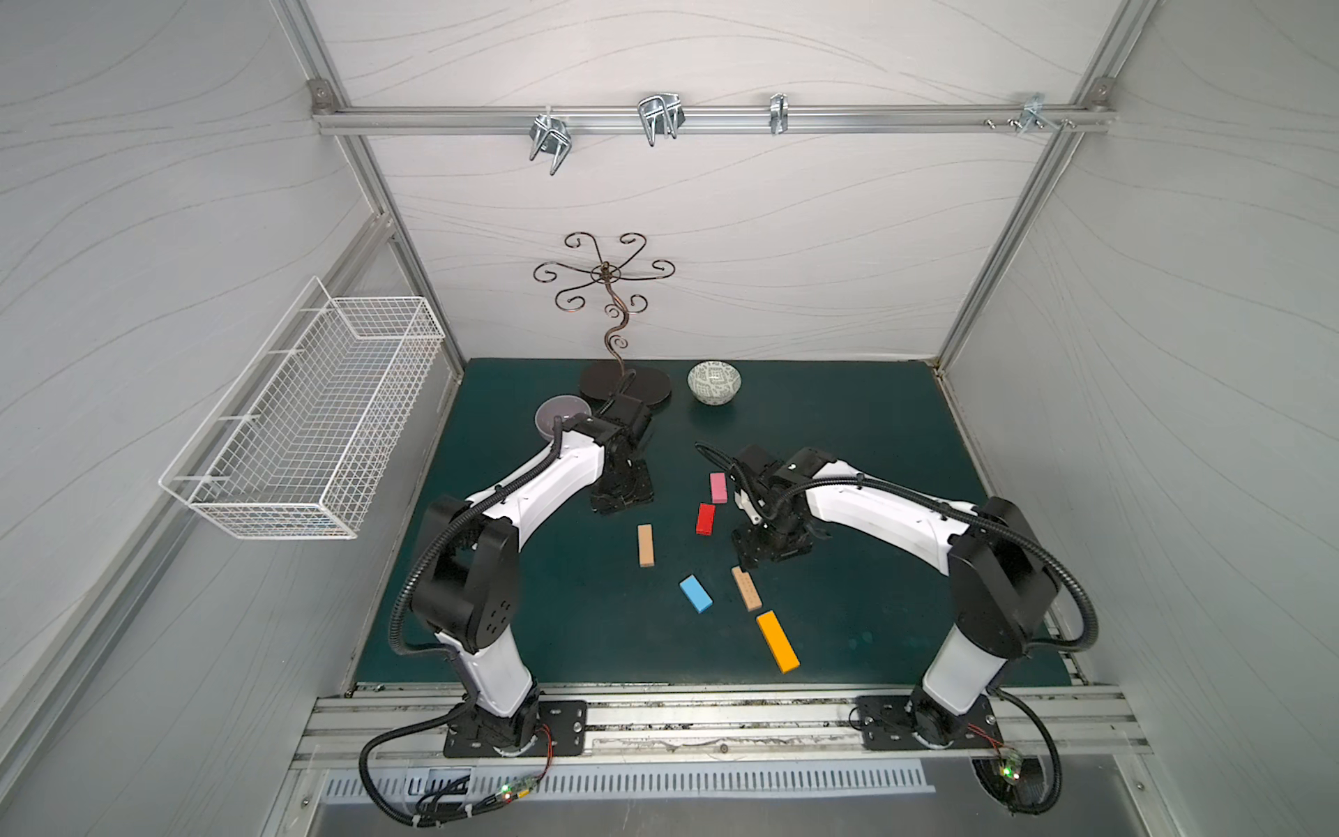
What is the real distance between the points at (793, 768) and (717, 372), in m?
0.754
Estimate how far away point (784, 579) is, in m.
0.907
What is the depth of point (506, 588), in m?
0.481
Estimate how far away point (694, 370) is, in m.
1.162
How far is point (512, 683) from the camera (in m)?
0.616
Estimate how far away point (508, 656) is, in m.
0.581
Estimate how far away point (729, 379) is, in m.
1.172
